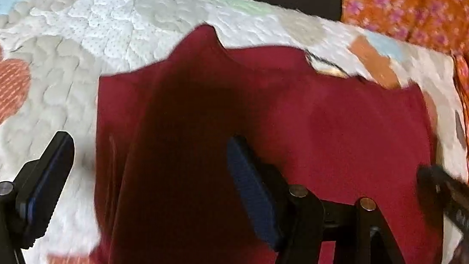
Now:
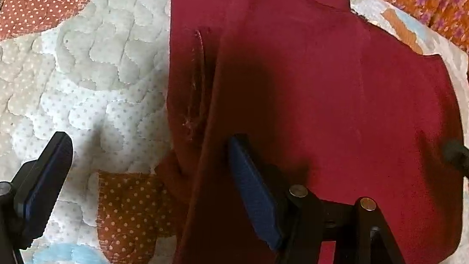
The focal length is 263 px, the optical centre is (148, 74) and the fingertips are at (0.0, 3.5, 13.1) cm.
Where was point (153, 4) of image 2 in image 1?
[85, 96]
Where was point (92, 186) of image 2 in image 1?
out of view
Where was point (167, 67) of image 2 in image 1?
[95, 164]
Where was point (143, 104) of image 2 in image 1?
[77, 197]
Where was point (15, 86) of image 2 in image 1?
out of view
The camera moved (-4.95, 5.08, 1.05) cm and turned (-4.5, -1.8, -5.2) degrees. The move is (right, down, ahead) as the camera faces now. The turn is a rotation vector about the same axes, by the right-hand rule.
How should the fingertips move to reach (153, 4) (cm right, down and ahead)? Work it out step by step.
Match in image 1: (85, 96)
Lens distortion: small
Corrected for the turn = (85, 96) rotated by (4.5, 1.8, 5.2) degrees = (93, 70)
Shift in y = 70 - 4 = 66 px
Pixels from centre = 70 - 74 = -4 px
Depth = (focal length · move down - pixels from centre · move ahead) / shift = (263 · 5.08 - (-4) · 1.05) / 66 = (1336.04 - (-4.2)) / 66 = 1340.24 / 66 = 20.3 cm
Right of the camera = (x - centre x) · depth / focal length = (153 - 148) · 20.3 / 263 = 0.4 cm
Down from the camera = (y - centre y) · depth / focal length = (4 - 74) · 20.3 / 263 = -5.4 cm
From the fingertips = (right, down, depth) - fingertips = (0.4, -5.4, 20.3) - (0.0, 3.5, 13.1) = (0.4, -8.9, 7.2) cm
Between the fingers? no
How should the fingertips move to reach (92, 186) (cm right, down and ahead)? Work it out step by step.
Match in image 1: out of view, so can't triangulate
Depth ≈ 14.2 cm
Right of the camera ≈ -3.3 cm
Down from the camera ≈ 6.5 cm
From the fingertips = (right, down, depth) - fingertips = (-3.3, 6.5, 14.2) - (0.0, 3.5, 13.1) = (-3.3, 3.0, 1.1) cm
Between the fingers? no
